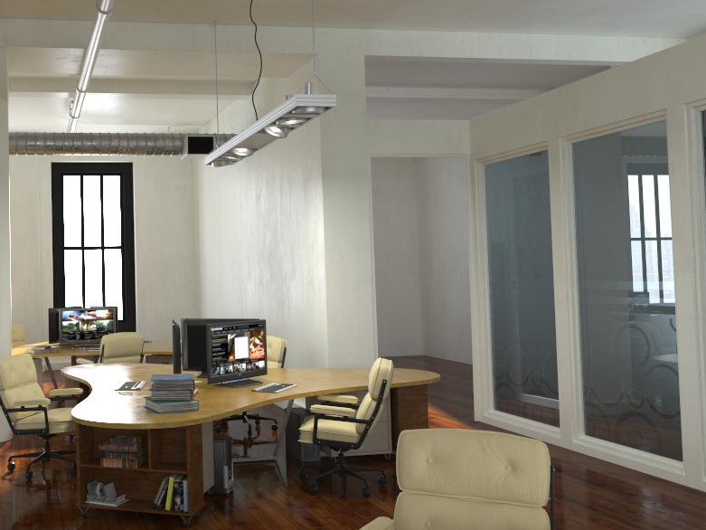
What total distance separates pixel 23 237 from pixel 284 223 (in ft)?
20.5

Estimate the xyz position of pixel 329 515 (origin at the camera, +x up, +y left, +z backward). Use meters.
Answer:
(-1.76, 0.18, -5.83)

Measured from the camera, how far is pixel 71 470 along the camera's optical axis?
6622mm

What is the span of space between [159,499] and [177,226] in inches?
406

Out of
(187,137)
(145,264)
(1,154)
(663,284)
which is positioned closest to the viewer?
(663,284)

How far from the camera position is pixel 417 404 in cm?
755

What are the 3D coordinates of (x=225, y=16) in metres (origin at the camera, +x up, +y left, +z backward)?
(2.62, 1.31, -8.34)

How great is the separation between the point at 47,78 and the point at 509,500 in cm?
881

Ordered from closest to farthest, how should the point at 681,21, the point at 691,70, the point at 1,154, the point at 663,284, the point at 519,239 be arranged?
the point at 691,70 → the point at 663,284 → the point at 1,154 → the point at 519,239 → the point at 681,21

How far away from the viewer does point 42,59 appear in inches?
325

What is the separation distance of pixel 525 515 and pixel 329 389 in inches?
136

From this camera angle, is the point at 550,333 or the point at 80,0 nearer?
the point at 80,0

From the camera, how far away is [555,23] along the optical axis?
31.8ft

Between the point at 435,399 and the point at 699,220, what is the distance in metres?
5.10

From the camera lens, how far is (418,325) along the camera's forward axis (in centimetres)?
1714

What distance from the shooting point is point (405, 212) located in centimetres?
1709

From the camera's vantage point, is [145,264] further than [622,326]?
Yes

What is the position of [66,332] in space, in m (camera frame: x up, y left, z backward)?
(-0.95, 3.92, -10.63)

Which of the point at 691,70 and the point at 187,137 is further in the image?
the point at 187,137

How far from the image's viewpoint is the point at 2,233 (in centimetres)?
796

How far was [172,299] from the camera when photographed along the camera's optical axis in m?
15.2

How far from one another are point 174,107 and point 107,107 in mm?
1078

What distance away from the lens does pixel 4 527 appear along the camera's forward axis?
17.0 feet
